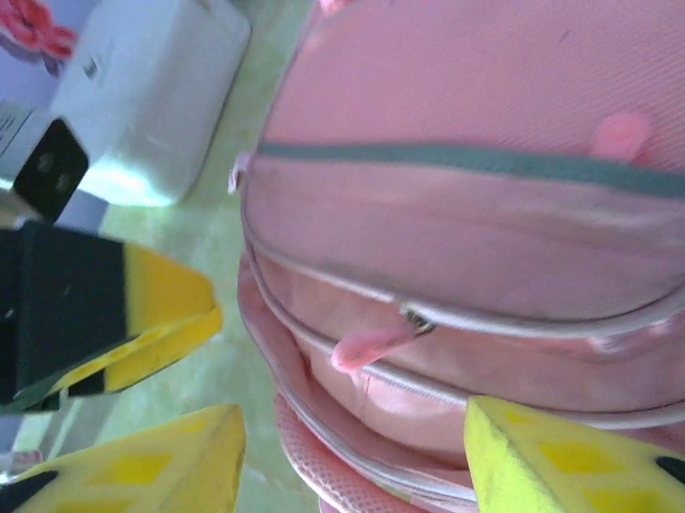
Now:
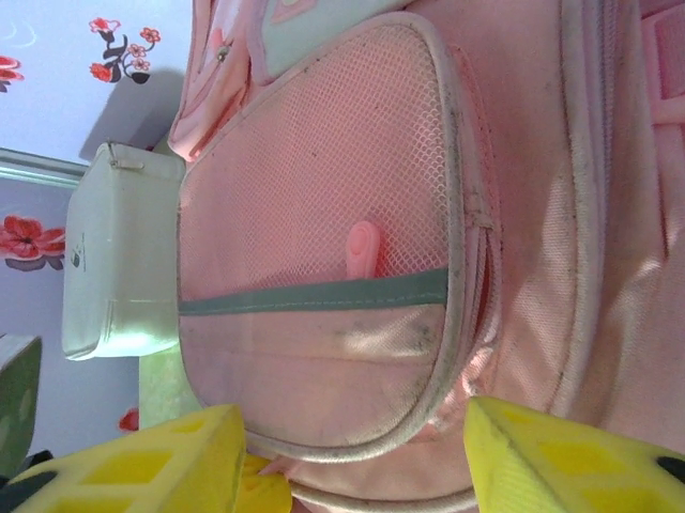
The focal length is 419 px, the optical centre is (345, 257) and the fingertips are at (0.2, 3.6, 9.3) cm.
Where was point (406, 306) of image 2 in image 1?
[680, 200]
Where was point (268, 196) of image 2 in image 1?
[468, 61]
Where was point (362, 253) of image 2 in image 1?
[626, 140]
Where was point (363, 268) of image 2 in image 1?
[623, 154]
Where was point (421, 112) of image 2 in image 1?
out of view
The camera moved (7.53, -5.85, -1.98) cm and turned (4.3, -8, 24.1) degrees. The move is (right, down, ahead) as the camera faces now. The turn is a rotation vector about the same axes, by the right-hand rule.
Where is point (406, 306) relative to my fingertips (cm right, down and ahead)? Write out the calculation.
In image 1: (680, 200)
Lens distortion: small
Without the rotation = (680, 200) rotated by (-4.3, 8, -24.1) degrees = (723, 68)
Shift in x = 723 - 406 = 317 px
Pixels from centre = 723 - 345 = 378 px
Depth = (focal length * move right - pixels from centre * move ahead) / shift = (419 * 7.53 - 378 * (-1.98)) / 317 = (3155.07 - (-748.44)) / 317 = 3903.51 / 317 = 12.3 cm
Right of the camera = (x - centre x) * depth / focal length = (406 - 345) * 12.3 / 419 = 1.8 cm
Down from the camera = (y - centre y) * depth / focal length = (306 - 257) * 12.3 / 419 = 1.4 cm
From the fingertips = (right, down, depth) - fingertips = (1.8, 1.4, 12.3) - (0.2, 3.6, 9.3) = (1.6, -2.2, 3.0) cm
Is that point where the fingertips would close? no
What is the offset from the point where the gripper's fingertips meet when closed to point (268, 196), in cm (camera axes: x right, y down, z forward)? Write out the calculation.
In image 1: (468, 61)
Lens distortion: small
Without the rotation = (468, 61) rotated by (-4.3, 8, -24.1) degrees = (440, 46)
Shift in x = 440 - 268 = 172 px
Pixels from centre = 440 - 345 = 95 px
Depth = (focal length * move right - pixels from centre * move ahead) / shift = (419 * 7.53 - 95 * (-1.98)) / 172 = (3155.07 - (-188.1)) / 172 = 3343.17 / 172 = 19.4 cm
Right of the camera = (x - centre x) * depth / focal length = (268 - 345) * 19.4 / 419 = -3.6 cm
Down from the camera = (y - centre y) * depth / focal length = (196 - 257) * 19.4 / 419 = -2.8 cm
From the fingertips = (right, down, depth) - fingertips = (-3.6, -2.8, 19.4) - (0.2, 3.6, 9.3) = (-3.8, -6.4, 10.1) cm
Is that point where the fingertips would close? no
